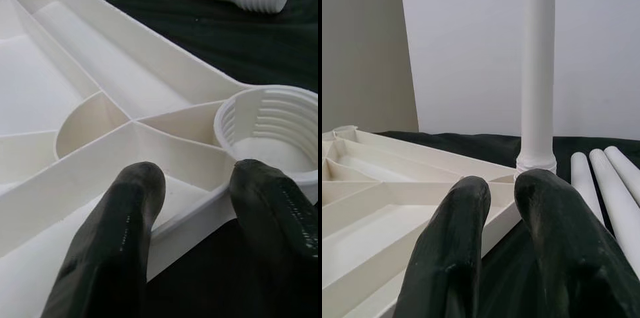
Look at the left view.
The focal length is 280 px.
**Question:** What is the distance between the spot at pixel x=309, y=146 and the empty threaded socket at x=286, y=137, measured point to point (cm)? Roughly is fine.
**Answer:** Approximately 1 cm.

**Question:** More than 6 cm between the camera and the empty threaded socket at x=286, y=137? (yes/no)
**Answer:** Yes.

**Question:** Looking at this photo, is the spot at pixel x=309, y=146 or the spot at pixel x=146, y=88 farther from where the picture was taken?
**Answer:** The spot at pixel x=146, y=88.

